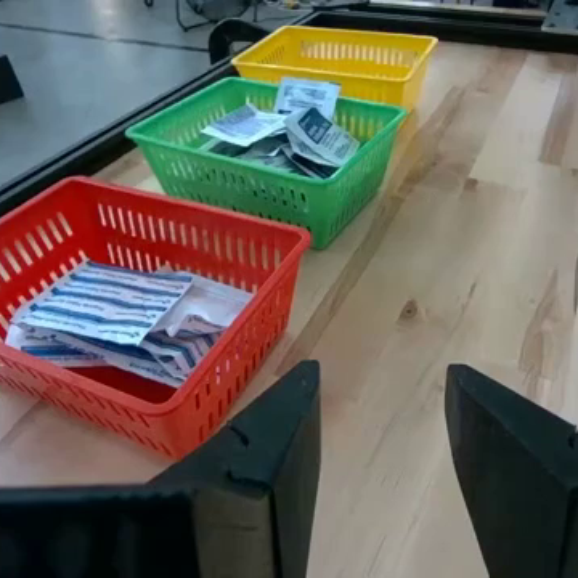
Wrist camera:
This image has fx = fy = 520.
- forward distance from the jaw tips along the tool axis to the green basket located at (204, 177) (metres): 0.241
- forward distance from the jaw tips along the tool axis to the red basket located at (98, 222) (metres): 0.193
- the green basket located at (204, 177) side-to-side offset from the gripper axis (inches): left by 3.8
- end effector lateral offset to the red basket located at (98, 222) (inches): left by 5.8
